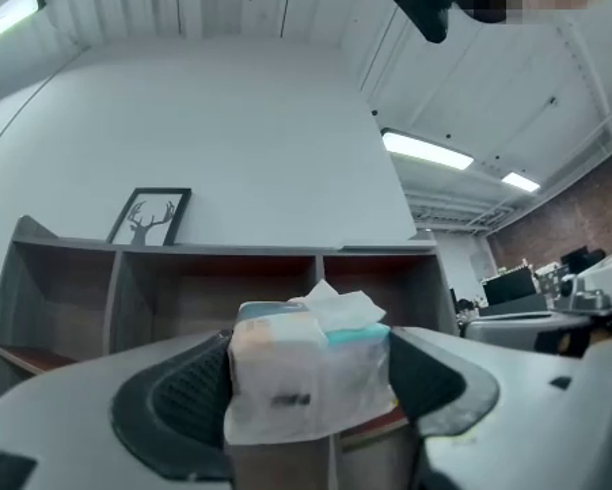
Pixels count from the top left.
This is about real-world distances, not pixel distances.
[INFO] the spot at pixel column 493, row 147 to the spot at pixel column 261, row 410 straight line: 330.7 cm.
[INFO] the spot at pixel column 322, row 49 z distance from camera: 102.7 cm.
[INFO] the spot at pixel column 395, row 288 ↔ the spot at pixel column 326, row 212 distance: 25.3 cm.
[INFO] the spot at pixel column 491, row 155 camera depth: 203.5 cm.
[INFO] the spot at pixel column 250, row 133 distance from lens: 57.0 cm.
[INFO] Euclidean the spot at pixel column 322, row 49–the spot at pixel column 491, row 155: 263.8 cm.
